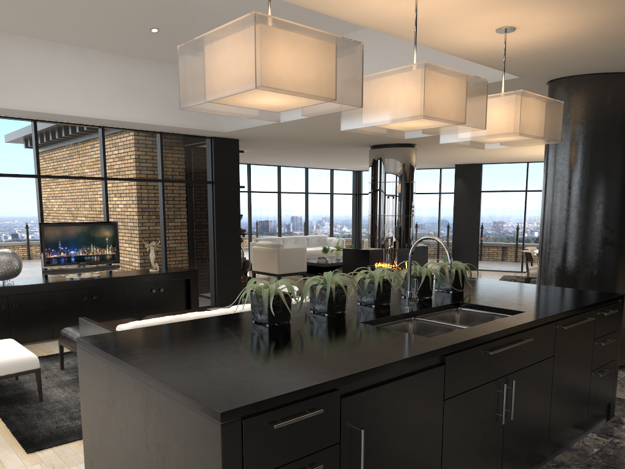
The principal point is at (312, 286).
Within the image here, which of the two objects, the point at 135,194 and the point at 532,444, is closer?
the point at 532,444

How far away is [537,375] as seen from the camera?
282 cm

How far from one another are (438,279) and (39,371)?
335 cm

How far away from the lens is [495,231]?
13.8 meters

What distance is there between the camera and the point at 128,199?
7.78 meters

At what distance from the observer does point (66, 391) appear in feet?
15.7

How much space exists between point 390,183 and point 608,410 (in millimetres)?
6489

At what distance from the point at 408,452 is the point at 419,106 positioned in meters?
1.54

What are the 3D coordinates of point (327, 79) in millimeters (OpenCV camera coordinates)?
(58, -798, 2076)

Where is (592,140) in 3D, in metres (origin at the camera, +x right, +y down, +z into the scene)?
(2.37, -1.23, 4.55)

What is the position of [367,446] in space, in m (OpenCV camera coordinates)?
(0.20, 0.58, 1.95)

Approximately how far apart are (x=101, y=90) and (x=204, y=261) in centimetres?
300

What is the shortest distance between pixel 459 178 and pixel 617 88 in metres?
9.62

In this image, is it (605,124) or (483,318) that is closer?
(483,318)

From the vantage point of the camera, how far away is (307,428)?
68.5 inches

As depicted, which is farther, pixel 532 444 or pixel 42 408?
pixel 42 408

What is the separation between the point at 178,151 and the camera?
8.22m

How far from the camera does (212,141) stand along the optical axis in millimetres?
8497

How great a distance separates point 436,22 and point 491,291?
5.71ft

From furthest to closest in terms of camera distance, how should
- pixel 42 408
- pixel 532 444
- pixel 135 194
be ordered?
pixel 135 194, pixel 42 408, pixel 532 444

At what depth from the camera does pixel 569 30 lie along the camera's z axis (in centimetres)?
338

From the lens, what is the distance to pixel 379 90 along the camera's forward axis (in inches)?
105

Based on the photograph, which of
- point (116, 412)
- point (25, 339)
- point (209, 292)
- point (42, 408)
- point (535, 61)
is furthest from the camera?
point (209, 292)
